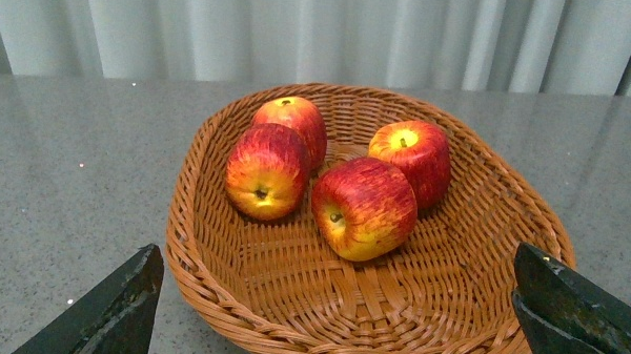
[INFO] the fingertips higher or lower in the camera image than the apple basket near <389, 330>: Higher
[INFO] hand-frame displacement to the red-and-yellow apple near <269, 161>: Left: 2.6 centimeters, down: 8.0 centimeters and forward: 18.4 centimeters
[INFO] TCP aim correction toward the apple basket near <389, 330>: Right: 4.7 centimeters and down: 13.8 centimeters
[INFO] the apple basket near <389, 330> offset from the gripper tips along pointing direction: 8.6 centimeters
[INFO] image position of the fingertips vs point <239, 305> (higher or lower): Higher
